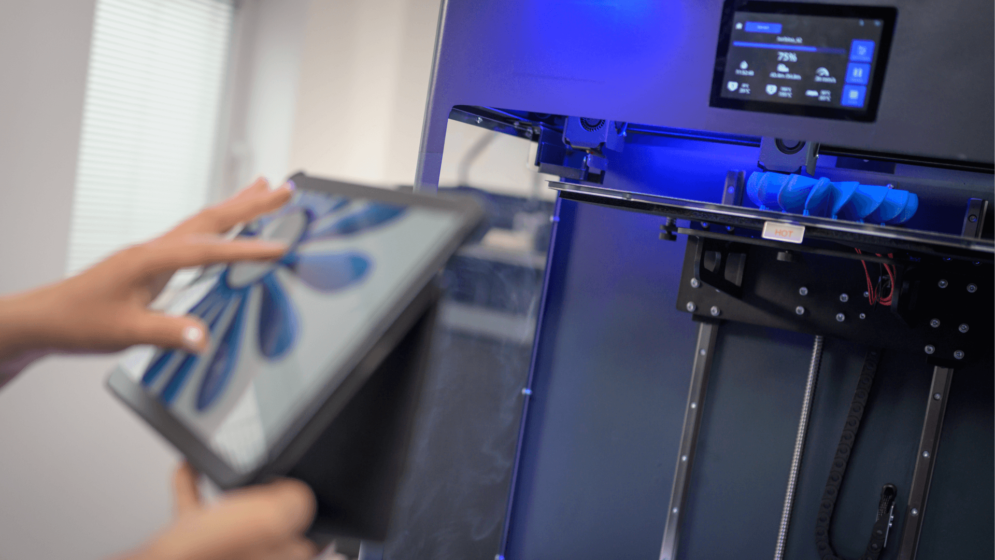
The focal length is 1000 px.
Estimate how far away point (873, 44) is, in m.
1.025
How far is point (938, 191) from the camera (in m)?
1.262
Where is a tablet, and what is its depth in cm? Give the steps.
Pixel: (290, 324)
Opposite edges: (171, 441), (449, 198)
Size in the image = √((449 − 171)² + (441 − 198)²) = 369 px
Actual size ≈ 21.5 cm
Distance = focal length × actual size ÷ size in the image = 1000 × 21.5 ÷ 369 = 58.3 cm
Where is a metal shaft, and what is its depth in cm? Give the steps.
Pixel: (798, 446)
Opposite edges: (778, 558), (820, 335)
Size in the image = √((820 − 778)² + (558 − 335)²) = 227 px
Actual size ≈ 30.8 cm
Distance = focal length × actual size ÷ size in the image = 1000 × 30.8 ÷ 227 = 135.7 cm
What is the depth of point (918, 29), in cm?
101.2
